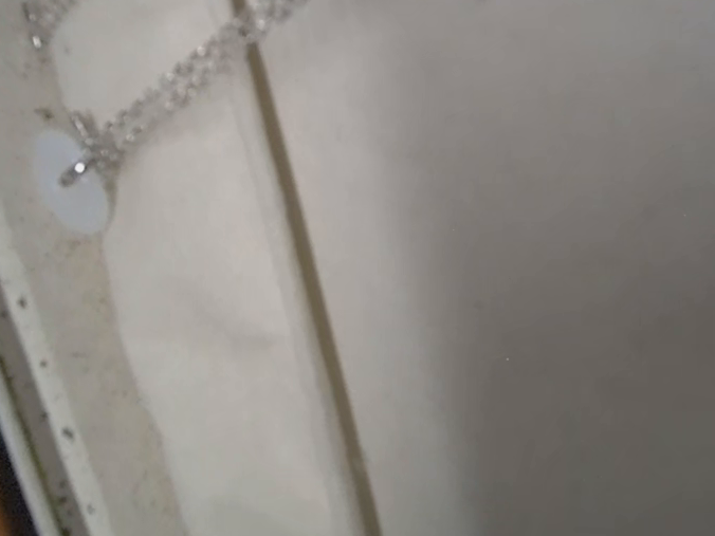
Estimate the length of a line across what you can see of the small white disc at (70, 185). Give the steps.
Physical size ≈ 1.8 cm
Edge pixels: (37, 134), (100, 231)
Apparent size = √((100 - 37)² + (231 - 134)²) = 116 px
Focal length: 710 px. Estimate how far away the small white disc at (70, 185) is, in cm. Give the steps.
Distance = focal length × physical size / apparent size = 710 × 1.8 / 116 = 11.0 cm
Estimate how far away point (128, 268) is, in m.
0.110
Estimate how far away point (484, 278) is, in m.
0.066
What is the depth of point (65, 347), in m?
0.112
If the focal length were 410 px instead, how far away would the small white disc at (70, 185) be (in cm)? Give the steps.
Distance = focal length × physical size / apparent size = 410 × 1.8 / 116 = 6.4 cm
